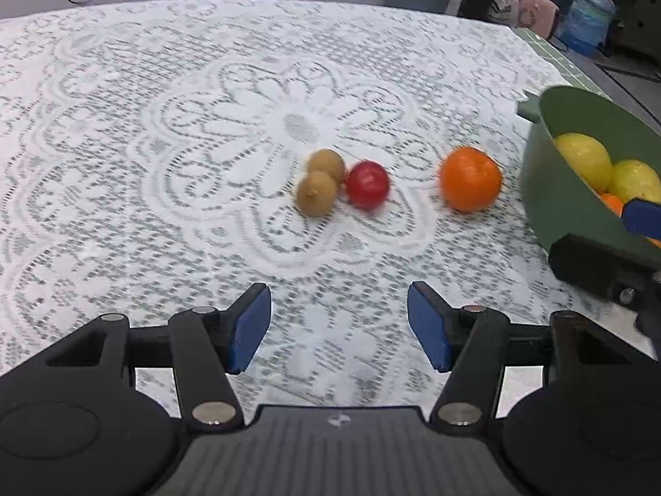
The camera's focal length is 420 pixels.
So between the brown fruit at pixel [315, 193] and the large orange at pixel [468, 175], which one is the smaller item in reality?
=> The brown fruit.
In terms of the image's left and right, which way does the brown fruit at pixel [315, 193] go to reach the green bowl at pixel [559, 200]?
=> Right.
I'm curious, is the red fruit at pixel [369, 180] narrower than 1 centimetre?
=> No.
